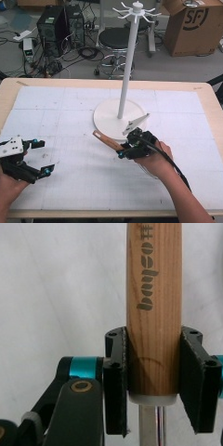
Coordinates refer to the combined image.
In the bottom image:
Would you say the handle near (153, 289) is behind point (75, 230), depth-wise, from the camera's view? (Y/N)

N.

depth check: point (15, 400) beyond point (81, 264)? (Y/N)

N.

quick check: point (200, 428) or point (66, 243) closer to cam?

Point (200, 428).

Which is the more faraway one, point (182, 422) or point (192, 283)?

Point (192, 283).

If I drew a straight line from the handle near (153, 289) to point (200, 428), how long would it be? No need to be exact. Spell it out.

Five centimetres.

What's the distance between point (66, 243) and point (81, 264)? No need to be exact. Spell it out.

Three centimetres.

